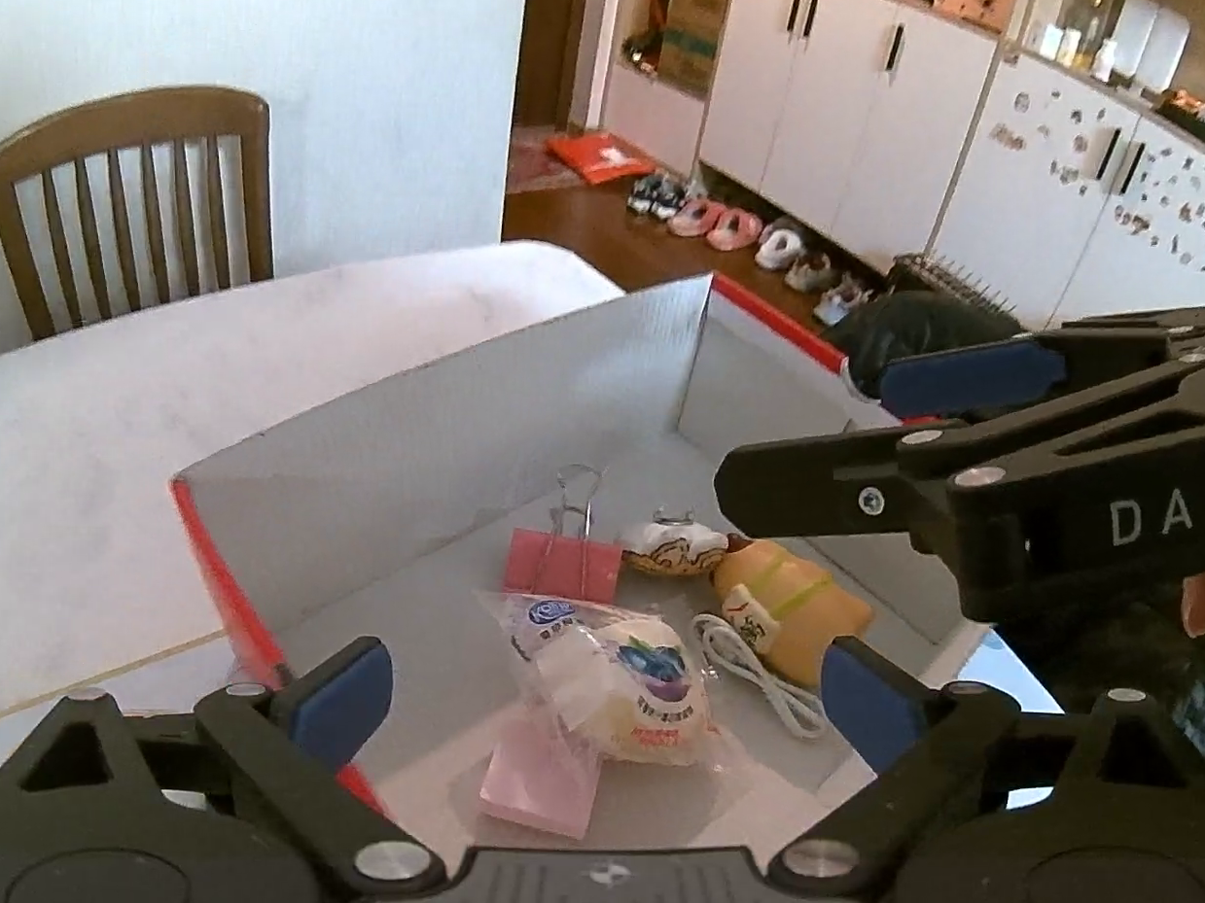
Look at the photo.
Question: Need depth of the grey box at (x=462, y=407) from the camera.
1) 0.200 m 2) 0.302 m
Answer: 2)

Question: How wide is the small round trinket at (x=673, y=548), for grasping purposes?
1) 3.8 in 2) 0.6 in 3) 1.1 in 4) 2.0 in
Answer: 3)

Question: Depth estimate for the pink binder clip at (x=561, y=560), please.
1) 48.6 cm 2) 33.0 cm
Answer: 2)

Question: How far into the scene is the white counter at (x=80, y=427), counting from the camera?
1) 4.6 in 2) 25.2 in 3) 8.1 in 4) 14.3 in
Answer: 4)

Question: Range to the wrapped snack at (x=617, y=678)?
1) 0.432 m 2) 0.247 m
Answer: 2)

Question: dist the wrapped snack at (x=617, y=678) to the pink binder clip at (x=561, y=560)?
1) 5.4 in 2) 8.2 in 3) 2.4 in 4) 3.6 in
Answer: 4)

